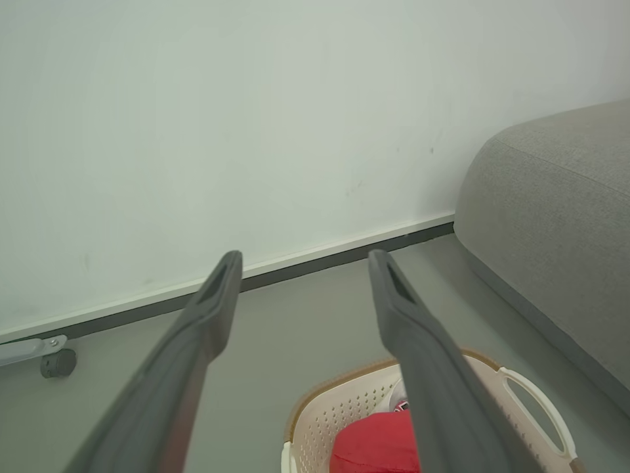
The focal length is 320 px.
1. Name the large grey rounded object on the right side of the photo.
a sofa, or similar upholstered furniture
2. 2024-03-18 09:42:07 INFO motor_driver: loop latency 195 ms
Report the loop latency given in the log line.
The loop latency is 195 ms.
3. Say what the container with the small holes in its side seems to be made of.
plastic
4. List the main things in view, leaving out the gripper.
basket, red item, sofa, caster leg, wall, floor
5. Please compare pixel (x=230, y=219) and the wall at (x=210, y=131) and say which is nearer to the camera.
wall at (x=210, y=131)
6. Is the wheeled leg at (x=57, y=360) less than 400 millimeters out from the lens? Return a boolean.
false
